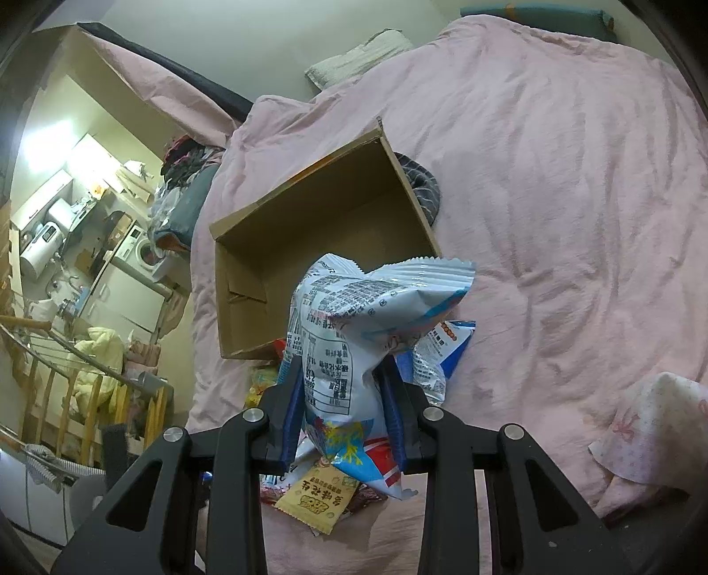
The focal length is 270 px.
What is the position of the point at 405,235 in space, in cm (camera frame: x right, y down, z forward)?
(7.9, -7.4, 33.5)

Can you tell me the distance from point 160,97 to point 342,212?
1.155m

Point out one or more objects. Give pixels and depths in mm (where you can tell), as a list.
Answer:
- flowered white cloth [654, 424]
- pink bedspread [552, 176]: 246 mm
- box [309, 239]: 412 mm

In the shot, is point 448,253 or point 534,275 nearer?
point 534,275

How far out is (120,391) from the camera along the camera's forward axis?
122.1 centimetres

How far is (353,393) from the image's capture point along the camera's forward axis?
88 mm

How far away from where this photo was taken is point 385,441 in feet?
0.305

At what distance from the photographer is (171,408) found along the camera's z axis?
137.1 centimetres

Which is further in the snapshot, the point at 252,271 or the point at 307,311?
the point at 252,271

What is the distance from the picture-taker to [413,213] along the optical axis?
1.099 ft

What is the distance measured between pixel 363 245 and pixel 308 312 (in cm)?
27.7

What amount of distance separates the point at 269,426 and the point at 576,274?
0.279 m

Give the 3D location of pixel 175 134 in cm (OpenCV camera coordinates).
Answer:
(-93.0, -88.9, 110.6)

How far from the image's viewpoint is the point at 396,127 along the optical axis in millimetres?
533

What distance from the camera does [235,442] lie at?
6.3cm

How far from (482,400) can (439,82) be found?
770 millimetres

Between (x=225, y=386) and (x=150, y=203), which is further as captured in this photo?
(x=150, y=203)

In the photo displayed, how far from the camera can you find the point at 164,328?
2.186 meters
